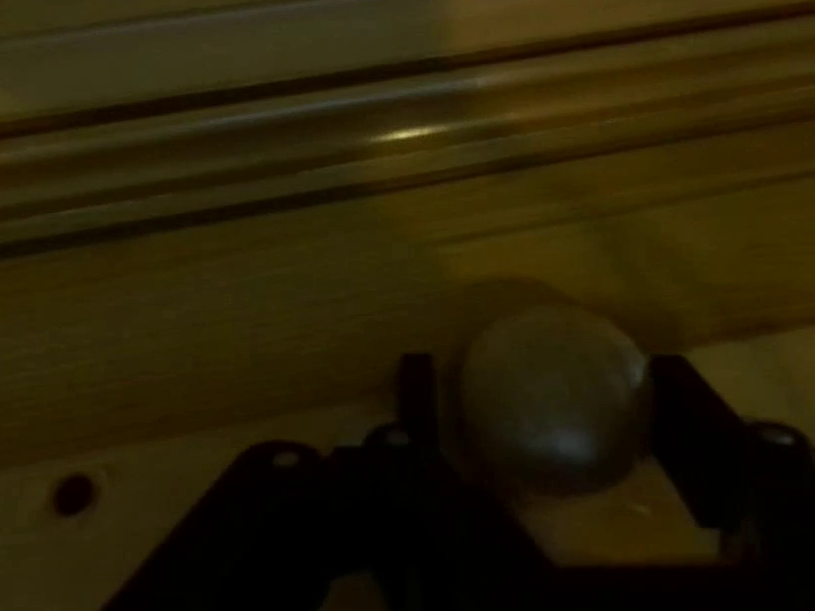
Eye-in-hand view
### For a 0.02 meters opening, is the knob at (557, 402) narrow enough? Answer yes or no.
No.

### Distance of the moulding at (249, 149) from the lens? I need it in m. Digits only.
0.203

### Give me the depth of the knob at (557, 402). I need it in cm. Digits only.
15.4

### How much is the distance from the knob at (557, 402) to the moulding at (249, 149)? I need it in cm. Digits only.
11.1

